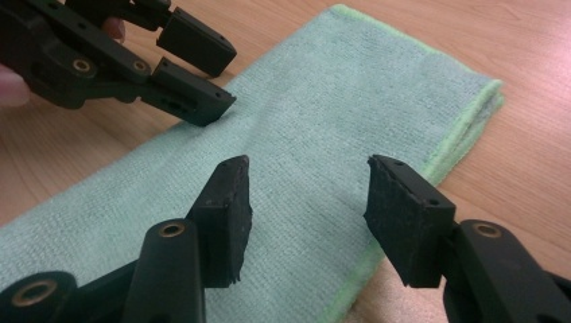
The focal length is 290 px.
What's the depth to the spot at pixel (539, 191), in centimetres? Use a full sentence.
The spot at pixel (539, 191) appears at a camera distance of 12.6 centimetres.
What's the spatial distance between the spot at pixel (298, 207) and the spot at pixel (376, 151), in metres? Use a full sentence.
Measured point to point, the spot at pixel (298, 207) and the spot at pixel (376, 151) are 0.043 metres apart.
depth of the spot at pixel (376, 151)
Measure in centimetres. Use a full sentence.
The camera sees the spot at pixel (376, 151) at a depth of 12.1 centimetres.
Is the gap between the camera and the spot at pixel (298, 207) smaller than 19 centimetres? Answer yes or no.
Yes
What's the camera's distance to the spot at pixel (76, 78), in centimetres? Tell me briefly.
The depth of the spot at pixel (76, 78) is 10.6 centimetres.
